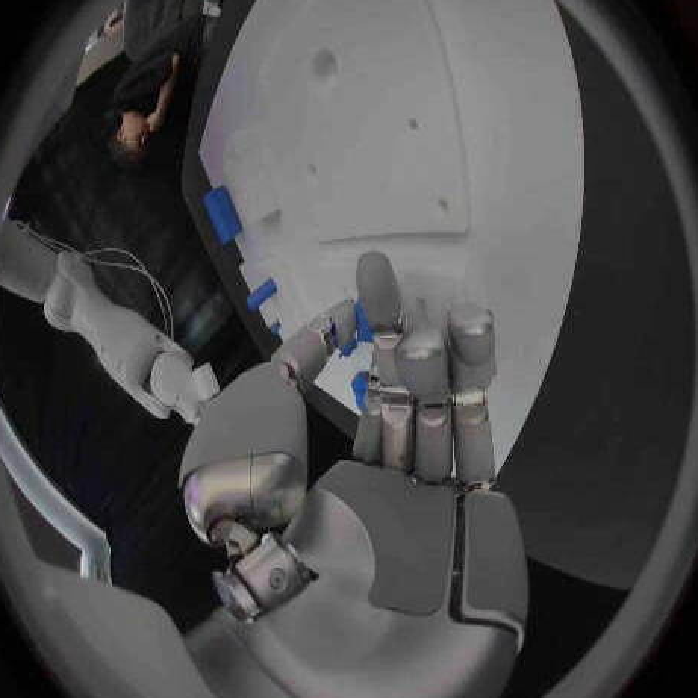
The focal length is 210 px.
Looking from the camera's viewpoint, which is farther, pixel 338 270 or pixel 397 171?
pixel 338 270

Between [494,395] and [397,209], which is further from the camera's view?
[494,395]

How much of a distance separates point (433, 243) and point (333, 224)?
0.215ft

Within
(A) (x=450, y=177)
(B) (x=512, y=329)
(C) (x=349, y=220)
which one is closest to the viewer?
(A) (x=450, y=177)

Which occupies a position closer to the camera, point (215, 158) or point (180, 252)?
point (215, 158)

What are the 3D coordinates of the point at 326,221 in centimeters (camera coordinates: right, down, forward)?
(-1.6, -6.9, 12.8)

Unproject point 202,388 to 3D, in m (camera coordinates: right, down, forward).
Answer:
(-0.277, 0.060, 0.324)

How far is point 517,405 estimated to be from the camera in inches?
4.24

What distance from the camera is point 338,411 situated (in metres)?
0.404

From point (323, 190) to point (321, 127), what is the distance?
32mm

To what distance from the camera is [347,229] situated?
0.394ft

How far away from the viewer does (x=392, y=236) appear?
110 millimetres

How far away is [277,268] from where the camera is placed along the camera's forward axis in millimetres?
213

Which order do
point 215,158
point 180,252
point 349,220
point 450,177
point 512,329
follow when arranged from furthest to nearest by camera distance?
point 180,252 > point 215,158 > point 349,220 > point 512,329 > point 450,177

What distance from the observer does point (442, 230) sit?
8.2 cm

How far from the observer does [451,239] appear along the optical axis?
0.088 meters

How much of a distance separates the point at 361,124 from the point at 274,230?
0.142m

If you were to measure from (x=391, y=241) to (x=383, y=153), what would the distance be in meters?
0.042

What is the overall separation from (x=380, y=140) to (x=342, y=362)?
0.199m

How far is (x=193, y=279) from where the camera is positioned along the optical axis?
27.51 inches

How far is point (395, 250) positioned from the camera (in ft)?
0.373

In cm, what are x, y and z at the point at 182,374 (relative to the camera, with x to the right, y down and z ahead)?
(-30.8, 3.9, 30.2)
